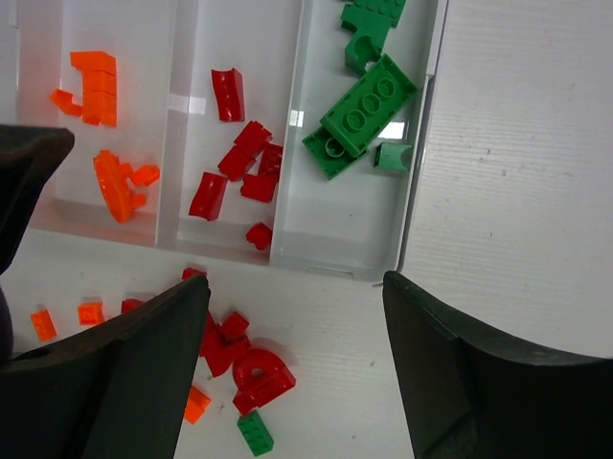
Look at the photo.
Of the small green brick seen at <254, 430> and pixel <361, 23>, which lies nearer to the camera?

Pixel <361, 23>

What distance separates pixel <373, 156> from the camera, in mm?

265 mm

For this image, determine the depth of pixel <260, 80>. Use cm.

26.5 cm

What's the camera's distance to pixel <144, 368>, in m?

0.091 m

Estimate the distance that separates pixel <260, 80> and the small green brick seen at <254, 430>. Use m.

0.264 m

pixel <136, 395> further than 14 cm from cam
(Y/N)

N

